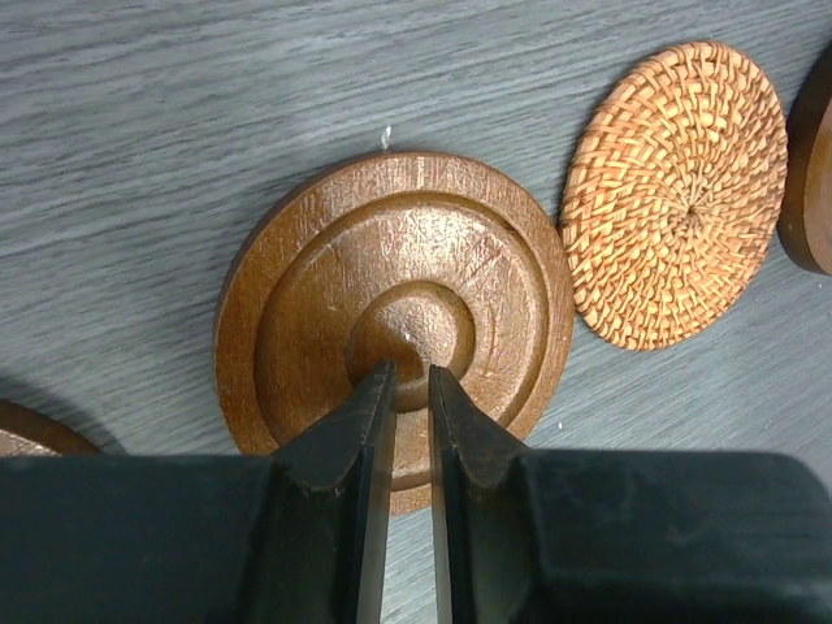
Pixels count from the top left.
(1) Compute the depth of the ringed brown coaster at (420, 260) in camera coordinates.
(a) 13.6 cm
(b) 9.1 cm
Solution: (a) 13.6 cm
(2) Give the lateral move that would center the gripper on the wooden disc at (804, 226).
(a) 15.7 cm to the left
(b) 15.7 cm to the right
Solution: (b) 15.7 cm to the right
(3) Along the approach axis, how far is the wooden disc at (804, 226) ahead of the jaws?
(a) 27.3 cm
(b) 14.1 cm
(c) 7.3 cm
(d) 52.7 cm
Solution: (c) 7.3 cm
(4) How much lateral travel brings the tool tip in line with the ringed brown coaster at (420, 260)?
Solution: 0.3 cm to the right
